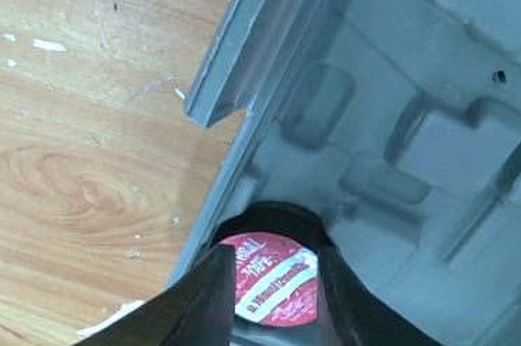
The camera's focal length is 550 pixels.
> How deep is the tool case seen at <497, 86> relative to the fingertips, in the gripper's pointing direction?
3.3cm
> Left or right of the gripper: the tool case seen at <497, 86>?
right
